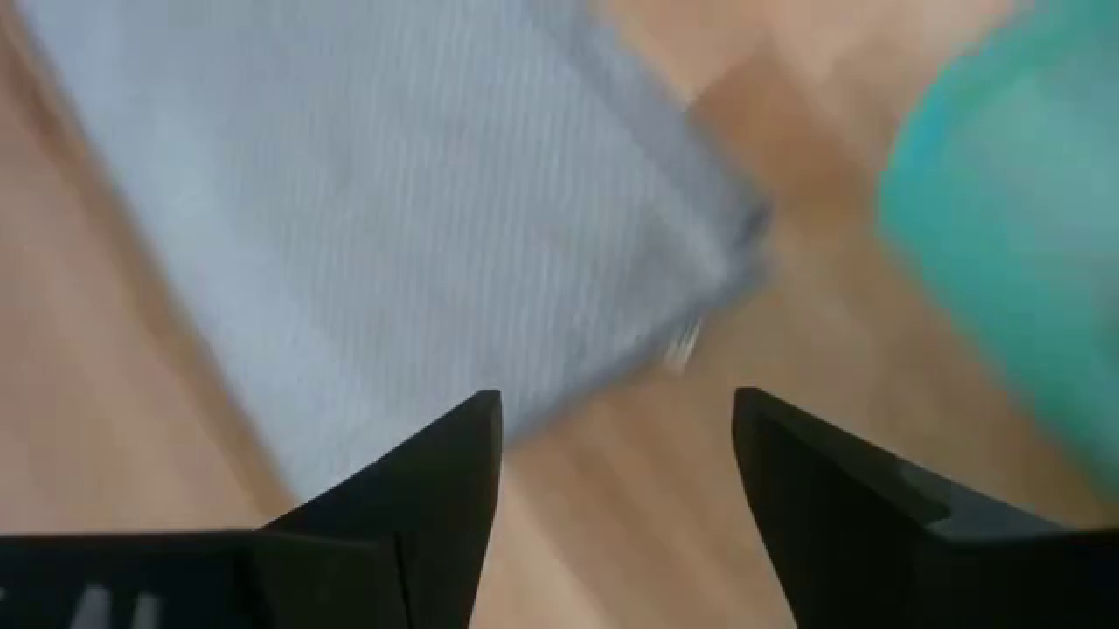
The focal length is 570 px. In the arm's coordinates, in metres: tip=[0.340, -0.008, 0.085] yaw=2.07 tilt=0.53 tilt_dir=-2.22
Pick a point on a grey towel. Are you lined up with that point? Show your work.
Grey towel: at (444, 217)
Spot straight below the gripper: (662, 401)
Gap right in the image: about -0.082 m
Gap up in the image: about 0.070 m
Image right, in the arm's axes = (cos(yaw), sin(yaw)) = (cos(2.07), sin(2.07)) = (-0.479, 0.878)
Image up, in the arm's axes = (-sin(yaw), cos(yaw)) = (-0.878, -0.479)
Move = gap right * image right + gap up * image up = -0.082 * (-0.479, 0.878) + 0.070 * (-0.878, -0.479) = (-0.022, -0.106) m
New position = tip + move = (0.340, -0.008) + (-0.022, -0.106) = (0.318, -0.114) m
Distance to move = sqrt((-0.022)^2 + (-0.106)^2) = 0.108 m
Lined up (within 0.02 m)? 0.108 >= 0.02, so no
